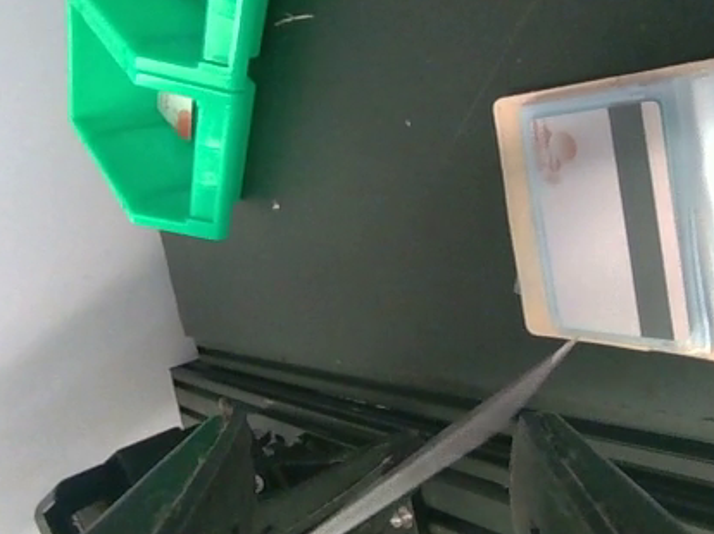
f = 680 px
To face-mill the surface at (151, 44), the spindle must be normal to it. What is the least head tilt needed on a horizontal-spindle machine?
1 degree

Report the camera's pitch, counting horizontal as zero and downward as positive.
34 degrees

